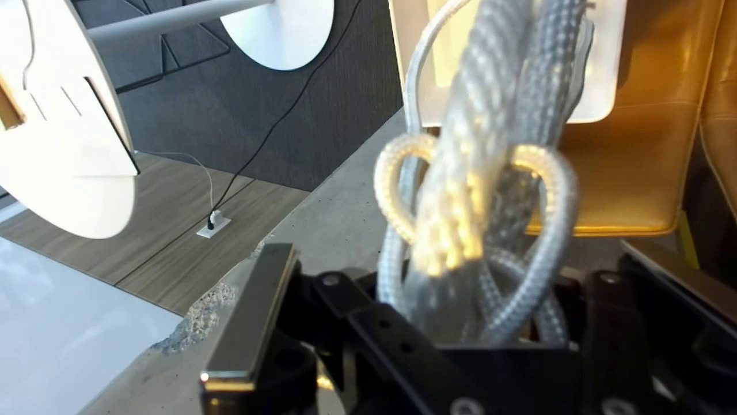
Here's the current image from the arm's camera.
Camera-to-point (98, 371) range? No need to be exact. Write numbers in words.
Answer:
one thousand three hundred eighty-five millimetres
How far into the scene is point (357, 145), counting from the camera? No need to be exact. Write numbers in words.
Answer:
one thousand eight hundred twenty-one millimetres
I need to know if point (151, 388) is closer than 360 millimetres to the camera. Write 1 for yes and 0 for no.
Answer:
0
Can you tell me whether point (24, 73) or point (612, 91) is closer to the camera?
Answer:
point (612, 91)
